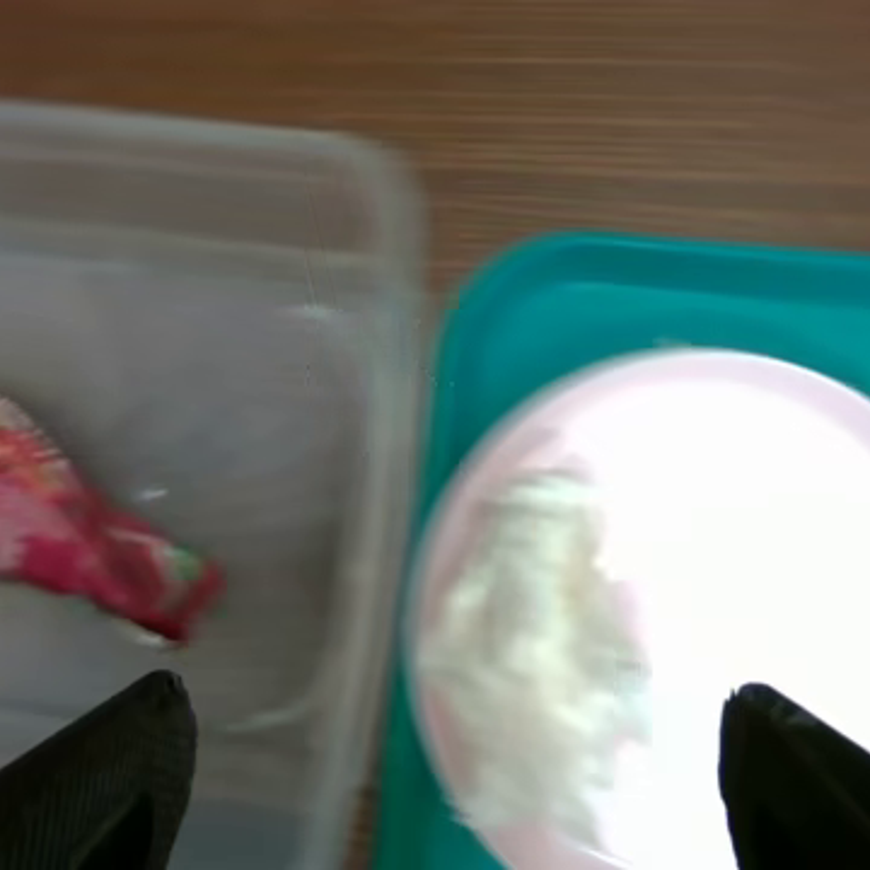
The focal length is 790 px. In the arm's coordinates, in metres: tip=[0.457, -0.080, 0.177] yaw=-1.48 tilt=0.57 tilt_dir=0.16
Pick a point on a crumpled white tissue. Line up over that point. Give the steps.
Crumpled white tissue: at (518, 602)
Spot straight below the gripper: (480, 598)
Error right in the image: about 0.012 m
Error up in the image: about -0.002 m
Image right, in the arm's axes = (cos(yaw), sin(yaw)) = (cos(-1.48), sin(-1.48)) = (0.091, -0.996)
Image up, in the arm's axes = (-sin(yaw), cos(yaw)) = (0.996, 0.091)
Move = error right * image right + error up * image up = 0.012 * (0.091, -0.996) + (-0.002) * (0.996, 0.091) = (-0.001, -0.012) m
Target = tip + move = (0.457, -0.080) + (-0.001, -0.012) = (0.456, -0.092) m
Length of the move = sqrt((-0.001)^2 + (-0.012)^2) = 0.012 m
Lined up to begin with (within 0.02 m)? 0.012 < 0.02, so yes
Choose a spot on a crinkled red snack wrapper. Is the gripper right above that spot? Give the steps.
Crinkled red snack wrapper: at (25, 503)
Spot straight below the gripper: (480, 598)
Error right in the image: about -0.145 m
Error up in the image: about 0.029 m
Image right, in the arm's axes = (cos(yaw), sin(yaw)) = (cos(-1.48), sin(-1.48)) = (0.091, -0.996)
Image up, in the arm's axes = (-sin(yaw), cos(yaw)) = (0.996, 0.091)
Move = error right * image right + error up * image up = -0.145 * (0.091, -0.996) + 0.029 * (0.996, 0.091) = (0.016, 0.147) m
Target = tip + move = (0.457, -0.080) + (0.016, 0.147) = (0.473, 0.067) m
Length of the move = sqrt(0.016^2 + 0.147^2) = 0.148 m
Lined up (within 0.02 m)? 0.148 >= 0.02, so no
